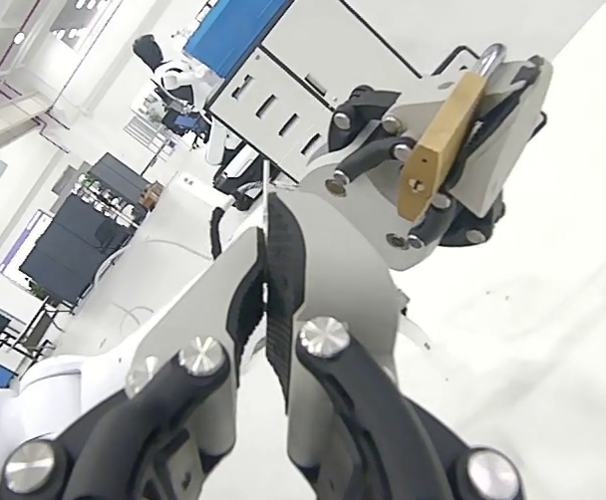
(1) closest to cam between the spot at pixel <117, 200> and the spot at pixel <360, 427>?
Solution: That would be the spot at pixel <360, 427>.
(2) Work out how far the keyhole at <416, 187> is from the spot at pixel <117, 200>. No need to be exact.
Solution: Roughly 538cm.
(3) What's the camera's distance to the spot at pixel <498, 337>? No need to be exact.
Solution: Depth: 44cm.
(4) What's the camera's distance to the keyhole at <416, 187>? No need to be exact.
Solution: The camera is 17cm from the keyhole at <416, 187>.
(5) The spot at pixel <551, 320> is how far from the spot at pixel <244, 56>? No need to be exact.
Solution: About 185cm apart.
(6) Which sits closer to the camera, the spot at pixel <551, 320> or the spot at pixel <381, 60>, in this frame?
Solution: The spot at pixel <551, 320> is closest.
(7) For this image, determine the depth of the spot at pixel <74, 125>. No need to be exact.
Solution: The depth is 626cm.
